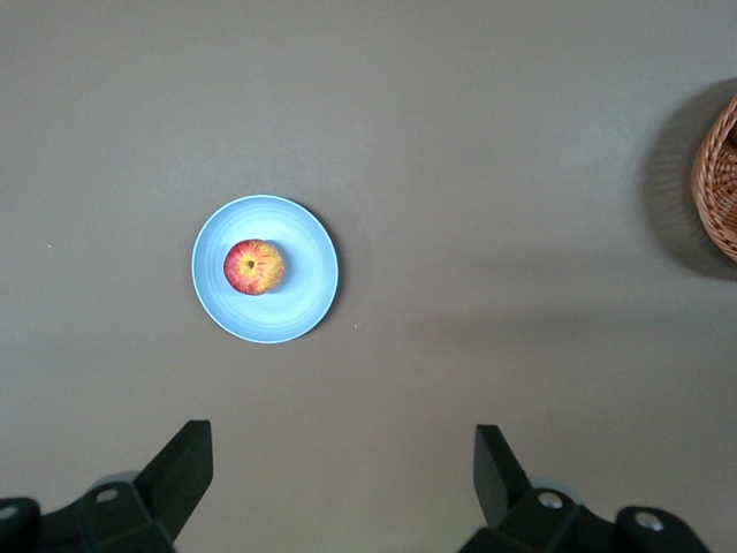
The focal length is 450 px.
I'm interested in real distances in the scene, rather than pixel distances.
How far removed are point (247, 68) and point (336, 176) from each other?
0.595 feet

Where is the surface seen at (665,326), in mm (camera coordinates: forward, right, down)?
(593, 393, 60)

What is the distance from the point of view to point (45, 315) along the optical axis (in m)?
0.651

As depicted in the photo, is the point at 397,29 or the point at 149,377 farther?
the point at 149,377

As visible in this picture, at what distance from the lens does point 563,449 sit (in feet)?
2.061

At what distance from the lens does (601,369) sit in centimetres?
60.7

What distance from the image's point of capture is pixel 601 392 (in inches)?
24.11

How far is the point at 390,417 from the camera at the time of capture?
2.096 feet

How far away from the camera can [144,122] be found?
598mm

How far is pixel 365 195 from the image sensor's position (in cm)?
59.4

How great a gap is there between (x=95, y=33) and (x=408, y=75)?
417 mm

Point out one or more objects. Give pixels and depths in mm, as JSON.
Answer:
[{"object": "apple", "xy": [253, 265], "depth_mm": 557}]

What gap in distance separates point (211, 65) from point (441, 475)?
0.649 metres

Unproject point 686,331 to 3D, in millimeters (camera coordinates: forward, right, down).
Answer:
(592, 422, 66)

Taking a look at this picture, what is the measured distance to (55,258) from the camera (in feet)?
2.087

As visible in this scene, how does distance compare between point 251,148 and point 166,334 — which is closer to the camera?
point 251,148

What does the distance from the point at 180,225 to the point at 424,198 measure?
0.337 m

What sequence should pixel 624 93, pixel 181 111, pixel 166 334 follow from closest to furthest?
pixel 624 93 < pixel 181 111 < pixel 166 334
